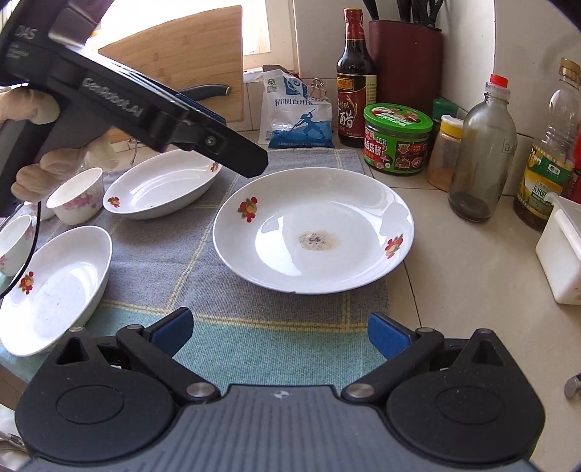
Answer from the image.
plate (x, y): (312, 232)
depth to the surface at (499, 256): 22 centimetres.
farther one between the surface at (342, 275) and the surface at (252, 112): The surface at (252, 112).
